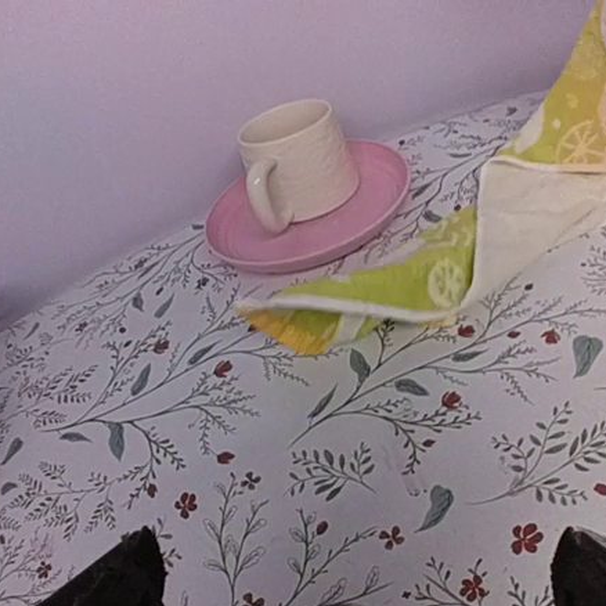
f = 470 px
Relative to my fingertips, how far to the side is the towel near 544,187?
Right 140 mm.

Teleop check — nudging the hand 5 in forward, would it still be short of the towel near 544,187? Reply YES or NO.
YES.

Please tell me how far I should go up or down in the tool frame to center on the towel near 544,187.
Up 40 mm.

